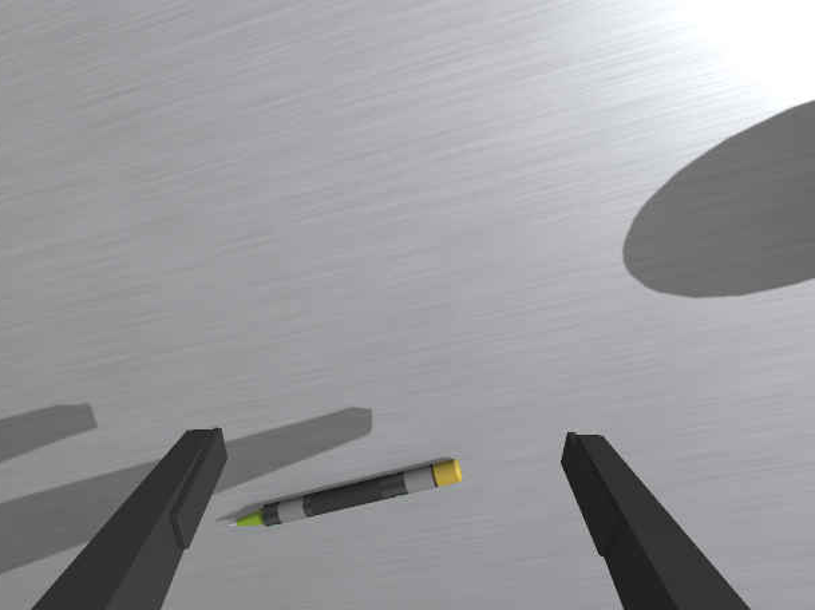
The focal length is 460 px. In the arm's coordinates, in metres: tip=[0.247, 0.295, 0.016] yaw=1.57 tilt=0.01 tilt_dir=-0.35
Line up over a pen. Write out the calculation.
Pen: pixel (355, 494)
Spot straight below the gripper: (394, 361)
Error right in the picture ≈ -0.016 m
Error up in the picture ≈ -0.061 m
Picture right, in the arm's axes = (cos(yaw), sin(yaw)) = (cos(1.57), sin(1.57)) = (0.001, 1.000)
Picture up, in the arm's axes = (-sin(yaw), cos(yaw)) = (-1.000, 0.001)
Move = error right × picture right + error up × picture up = -0.016 × (0.001, 1.000) + (-0.061) × (-1.000, 0.001) = (0.061, -0.016) m
New position = tip + move = (0.247, 0.295) + (0.061, -0.016) = (0.308, 0.279) m
Length of the move = √(0.061² + (-0.016)²) = 0.063 m
Lined up already (within 0.02 m)? 0.063 ≥ 0.02, so no
